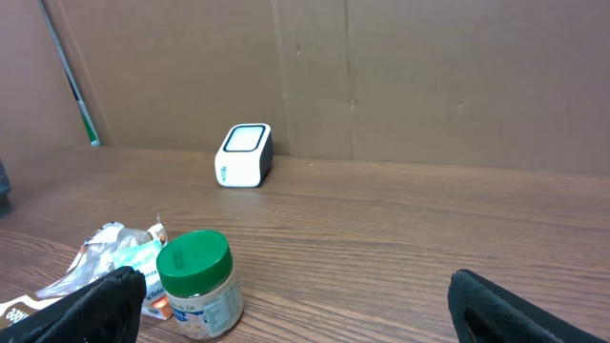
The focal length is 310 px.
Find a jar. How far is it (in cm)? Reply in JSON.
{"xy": [195, 267], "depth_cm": 26.4}
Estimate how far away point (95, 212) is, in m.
0.548
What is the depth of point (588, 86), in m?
0.453
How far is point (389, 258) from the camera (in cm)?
36.9
